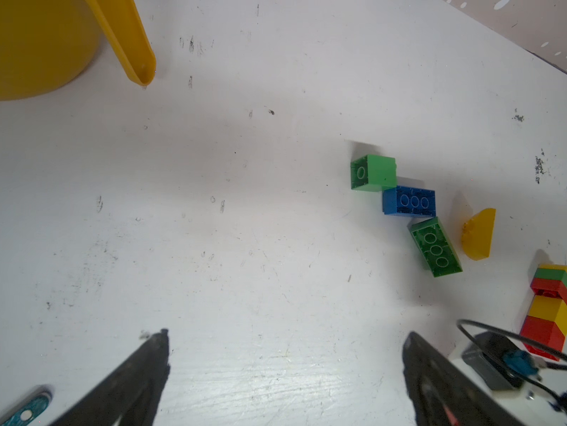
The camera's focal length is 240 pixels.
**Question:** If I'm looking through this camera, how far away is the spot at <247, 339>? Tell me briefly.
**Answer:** The depth of the spot at <247, 339> is 0.227 m.

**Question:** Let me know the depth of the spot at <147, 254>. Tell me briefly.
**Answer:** Along the camera's viewing axis, the spot at <147, 254> is 0.205 m out.

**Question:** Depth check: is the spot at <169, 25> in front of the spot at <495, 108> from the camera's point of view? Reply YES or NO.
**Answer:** YES

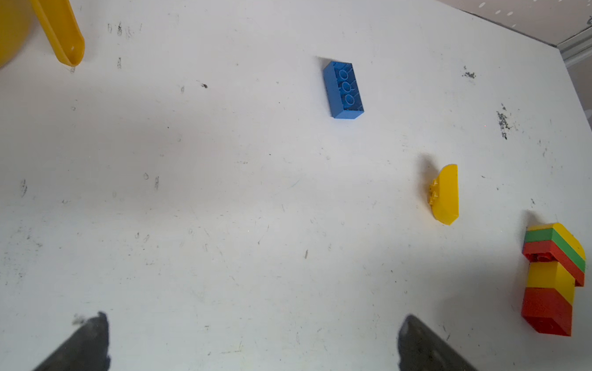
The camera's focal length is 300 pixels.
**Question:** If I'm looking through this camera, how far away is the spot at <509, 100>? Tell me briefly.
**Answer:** The depth of the spot at <509, 100> is 0.576 m.

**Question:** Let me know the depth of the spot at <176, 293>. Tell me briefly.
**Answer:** Along the camera's viewing axis, the spot at <176, 293> is 0.239 m out.

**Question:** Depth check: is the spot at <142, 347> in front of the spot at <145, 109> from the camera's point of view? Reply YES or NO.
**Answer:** YES

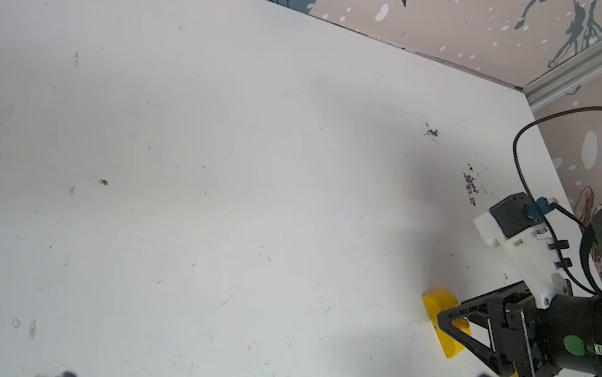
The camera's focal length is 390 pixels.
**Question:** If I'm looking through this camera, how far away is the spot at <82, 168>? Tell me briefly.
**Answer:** The depth of the spot at <82, 168> is 0.301 m.

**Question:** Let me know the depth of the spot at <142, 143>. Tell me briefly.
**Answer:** Along the camera's viewing axis, the spot at <142, 143> is 0.337 m out.

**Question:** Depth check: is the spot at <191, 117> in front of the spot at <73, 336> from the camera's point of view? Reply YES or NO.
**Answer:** NO

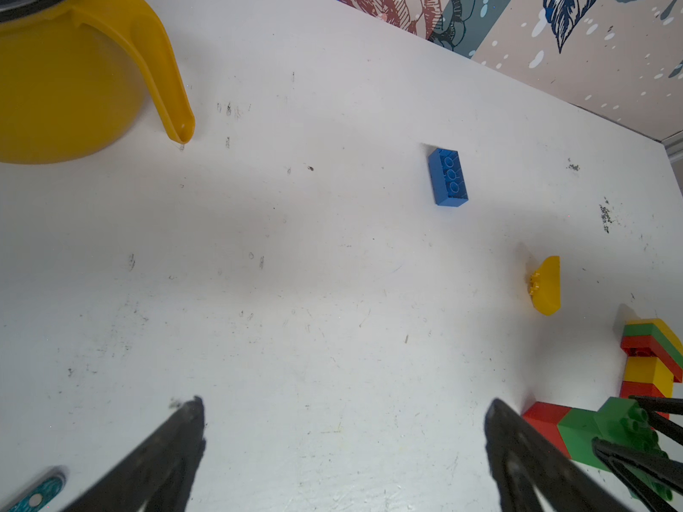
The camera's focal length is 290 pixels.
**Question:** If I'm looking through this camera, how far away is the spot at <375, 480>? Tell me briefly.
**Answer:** The depth of the spot at <375, 480> is 0.245 m.

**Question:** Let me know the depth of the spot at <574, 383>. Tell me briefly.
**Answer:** Along the camera's viewing axis, the spot at <574, 383> is 0.352 m out.

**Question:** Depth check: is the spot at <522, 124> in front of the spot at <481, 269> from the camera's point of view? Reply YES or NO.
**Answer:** NO

